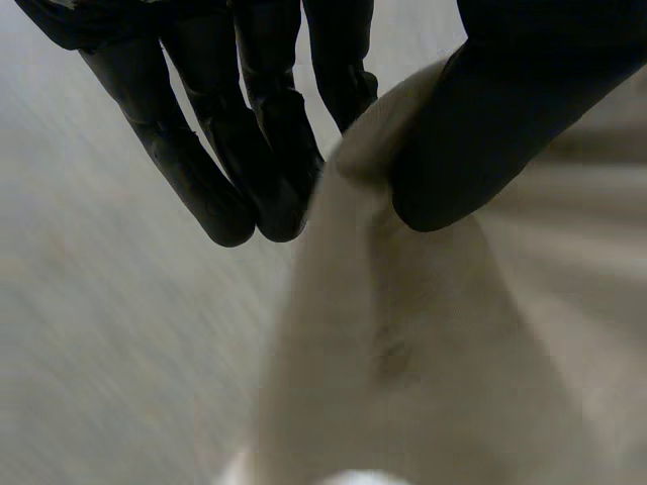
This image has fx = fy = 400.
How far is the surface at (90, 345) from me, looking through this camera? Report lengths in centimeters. I'd estimate 56.0 centimeters.
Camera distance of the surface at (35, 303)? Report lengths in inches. Looks like 21.2 inches.
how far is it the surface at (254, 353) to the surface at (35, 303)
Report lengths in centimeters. Around 31.2 centimeters, point to point.
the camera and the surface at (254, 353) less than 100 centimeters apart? Yes
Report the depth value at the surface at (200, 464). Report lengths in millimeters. Around 604 millimeters.
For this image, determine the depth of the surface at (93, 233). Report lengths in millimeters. Roughly 559 millimeters from the viewpoint.
